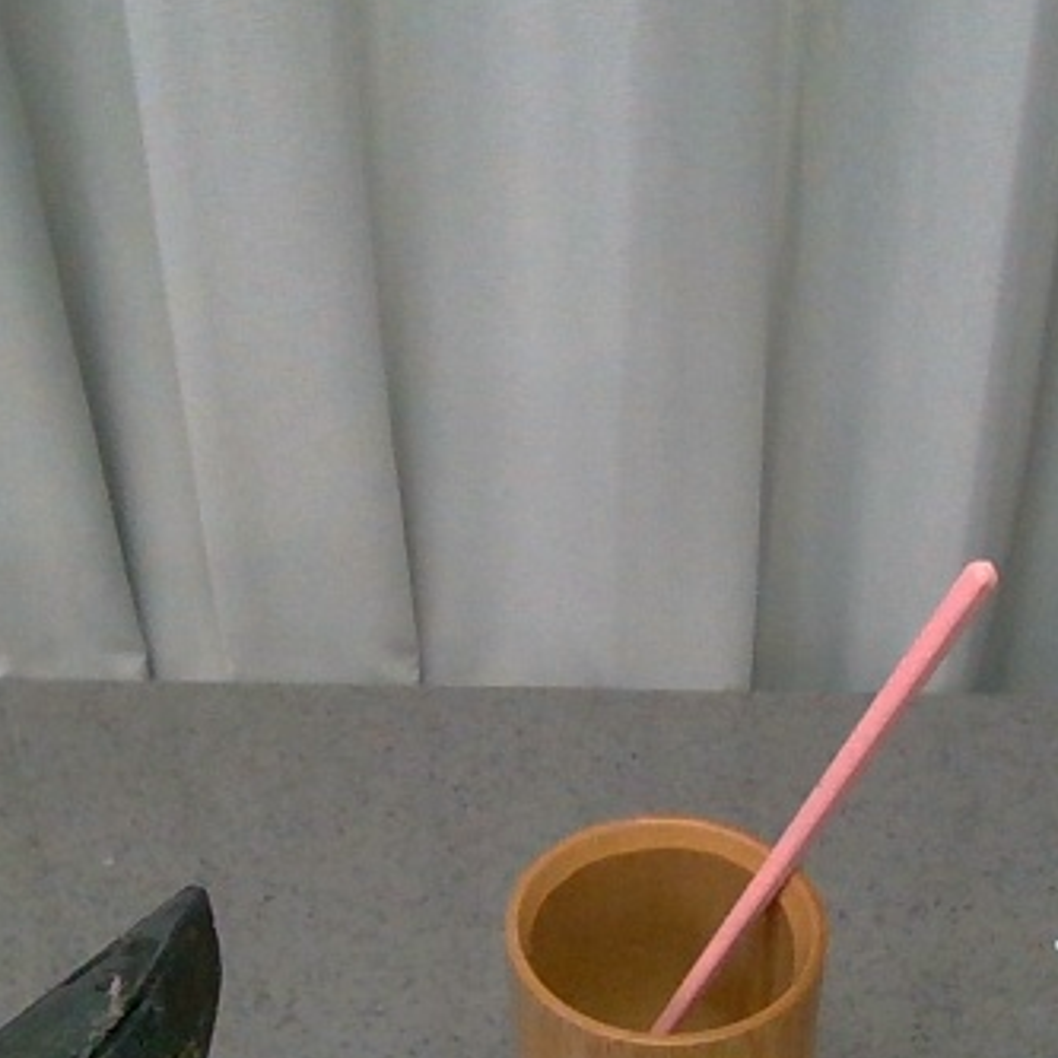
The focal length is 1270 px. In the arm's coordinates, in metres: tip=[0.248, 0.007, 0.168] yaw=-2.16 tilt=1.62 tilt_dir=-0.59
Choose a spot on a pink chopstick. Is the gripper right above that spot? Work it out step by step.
Pink chopstick: pixel (846, 767)
Spot straight below the gripper: below the picture
Error right in the picture ≈ 0.047 m
Error up in the picture ≈ 0.184 m
Picture right, in the arm's axes = (cos(yaw), sin(yaw)) = (cos(-2.16), sin(-2.16)) = (-0.556, -0.831)
Picture up, in the arm's axes = (-sin(yaw), cos(yaw)) = (0.831, -0.556)
Move = error right × picture right + error up × picture up = 0.047 × (-0.556, -0.831) + 0.184 × (0.831, -0.556) = (0.127, -0.141) m
Target = tip + move = (0.248, 0.007) + (0.127, -0.141) = (0.375, -0.134) m
Length of the move = √(0.127² + (-0.141)²) = 0.190 m
Lined up (within 0.02 m)? 0.190 ≥ 0.02, so no
